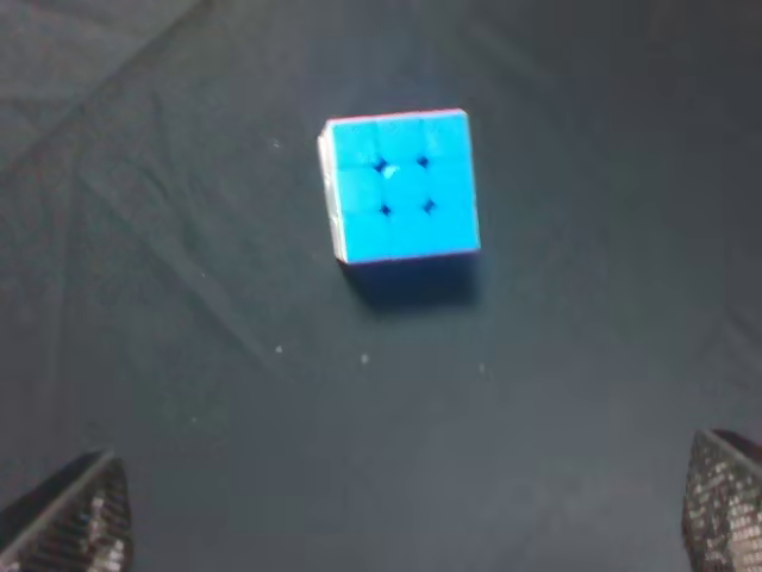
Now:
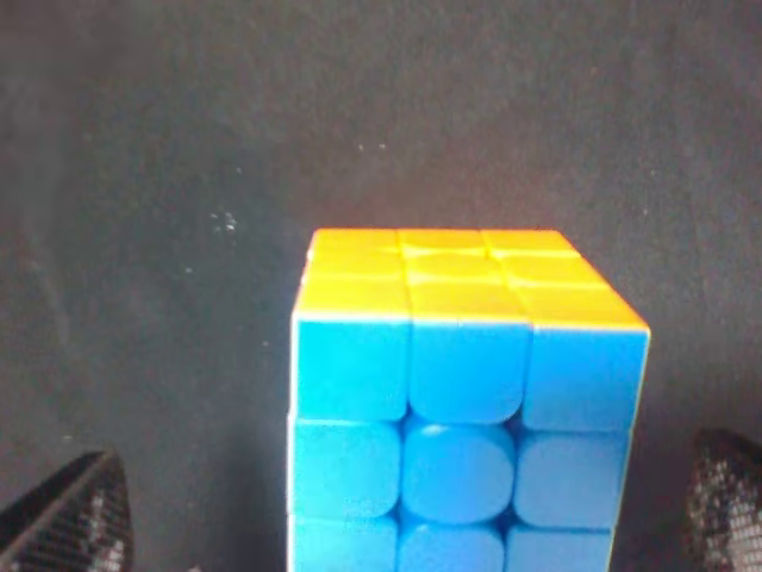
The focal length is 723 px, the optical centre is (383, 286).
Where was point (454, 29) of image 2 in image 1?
[366, 43]
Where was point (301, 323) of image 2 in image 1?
[333, 127]
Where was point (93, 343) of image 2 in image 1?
[215, 217]
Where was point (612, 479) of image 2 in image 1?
[466, 178]
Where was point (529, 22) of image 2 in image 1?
[398, 36]
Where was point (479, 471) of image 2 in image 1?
[413, 181]
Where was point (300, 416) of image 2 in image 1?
[338, 167]
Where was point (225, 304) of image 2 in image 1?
[279, 188]
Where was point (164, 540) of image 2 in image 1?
[261, 329]
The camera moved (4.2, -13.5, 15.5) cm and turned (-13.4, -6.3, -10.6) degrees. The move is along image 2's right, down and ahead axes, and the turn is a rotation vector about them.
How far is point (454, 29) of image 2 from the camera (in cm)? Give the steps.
Match in image 1: (366, 43)
Lens distortion: small
Without the rotation = (366, 43) rotated by (13.4, 6.3, 10.6) degrees = (516, -158)
Disparity in y = -158 - 29 = -187 px
Pixels from centre = -158 - 286 = -444 px
Depth = (focal length * move down - pixels from centre * move ahead) / disparity = (723 * (-13.5) - (-444) * 15.5) / (-187) = (-9760.5 - (-6882)) / (-187) = -2878.5 / (-187) = 15.4 cm
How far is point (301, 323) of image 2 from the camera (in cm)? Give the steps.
Match in image 1: (333, 127)
Lens distortion: small
Without the rotation = (333, 127) rotated by (13.4, 6.3, 10.6) degrees = (461, -63)
Disparity in y = -63 - 323 = -386 px
Pixels from centre = -63 - 286 = -349 px
Depth = (focal length * move down - pixels from centre * move ahead) / disparity = (723 * (-13.5) - (-349) * 15.5) / (-386) = (-9760.5 - (-5409.5)) / (-386) = -4351 / (-386) = 11.3 cm
